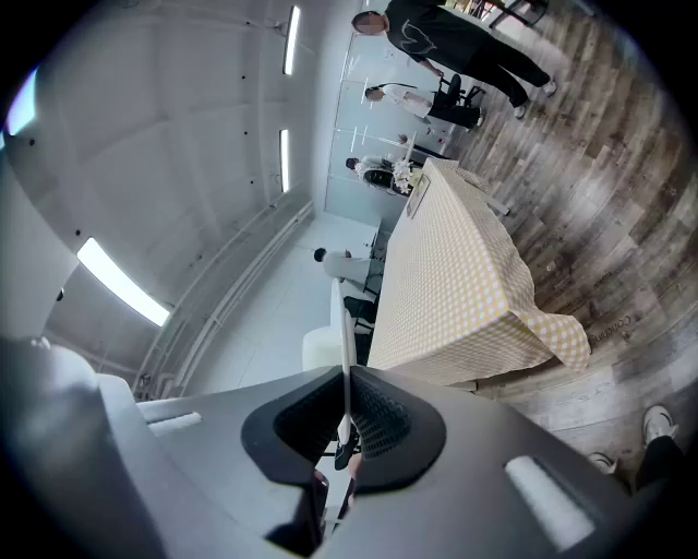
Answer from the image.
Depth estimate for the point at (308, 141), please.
2850mm.

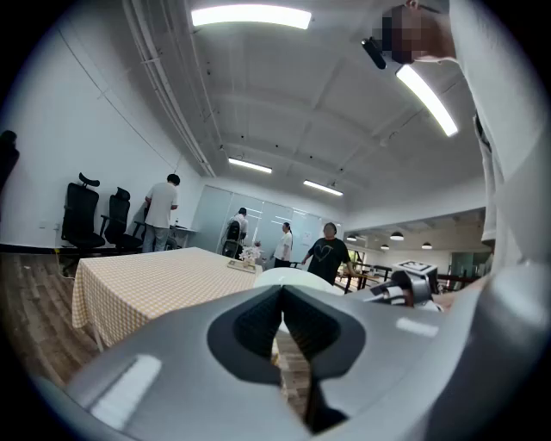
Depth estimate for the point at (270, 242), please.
4002mm.

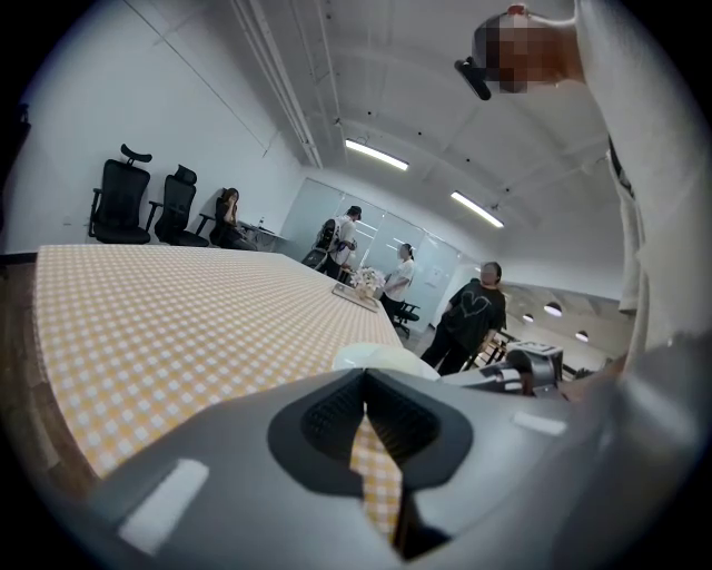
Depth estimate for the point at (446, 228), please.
3630mm.

